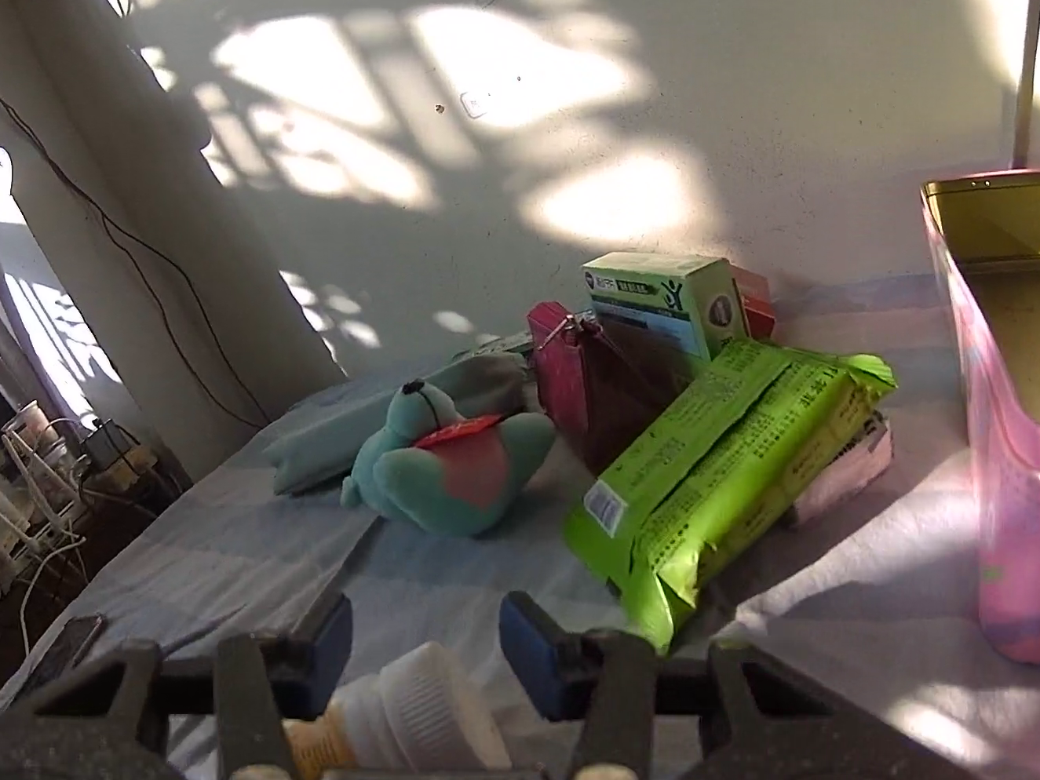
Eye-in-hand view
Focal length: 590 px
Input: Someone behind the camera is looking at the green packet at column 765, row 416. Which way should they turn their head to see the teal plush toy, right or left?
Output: left
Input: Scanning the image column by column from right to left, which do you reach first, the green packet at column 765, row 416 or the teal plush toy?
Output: the green packet
